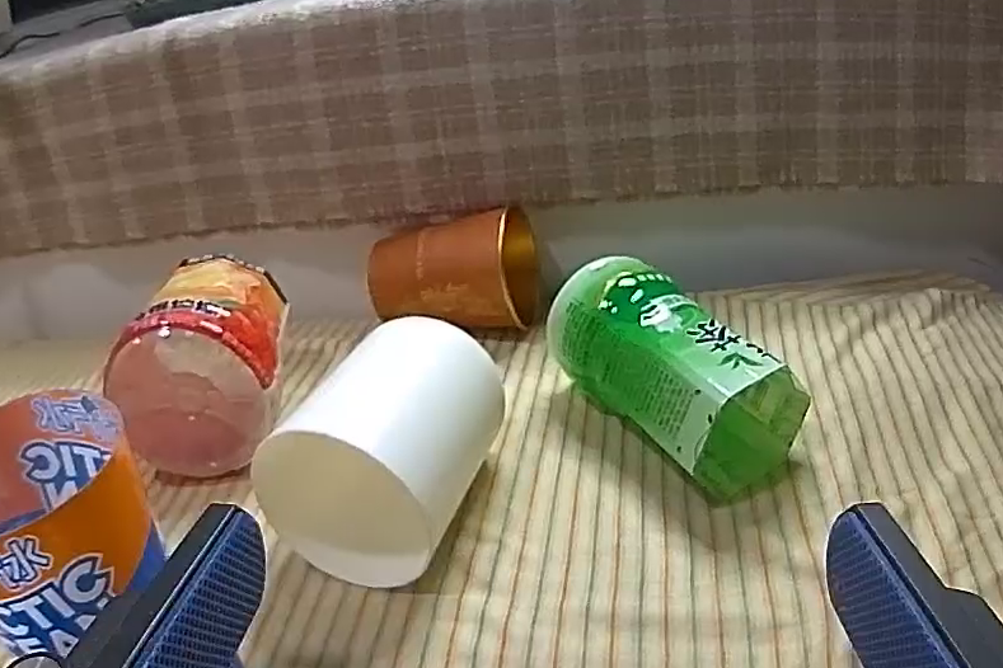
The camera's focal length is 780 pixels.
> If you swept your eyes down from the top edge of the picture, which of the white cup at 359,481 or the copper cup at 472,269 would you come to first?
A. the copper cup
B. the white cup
A
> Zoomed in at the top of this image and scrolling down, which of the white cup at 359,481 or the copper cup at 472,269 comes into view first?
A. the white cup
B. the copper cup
B
